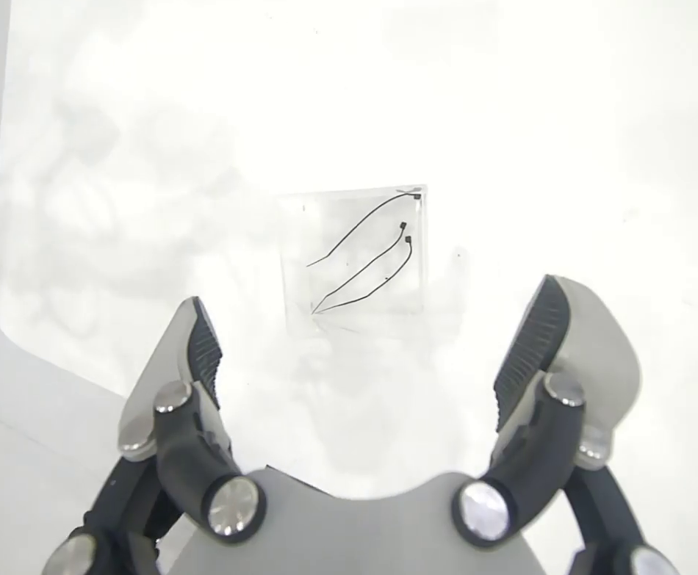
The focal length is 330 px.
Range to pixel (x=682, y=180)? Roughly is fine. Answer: roughly 19 centimeters
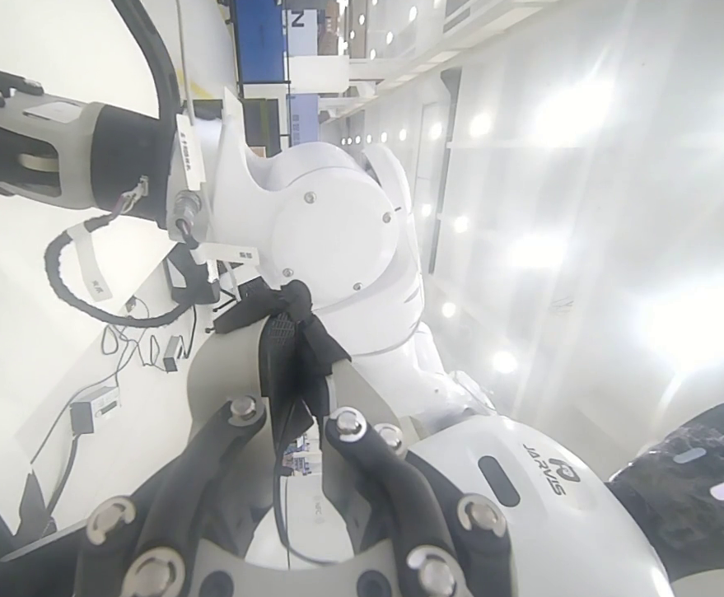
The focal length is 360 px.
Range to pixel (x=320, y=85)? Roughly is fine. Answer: roughly 582 centimeters
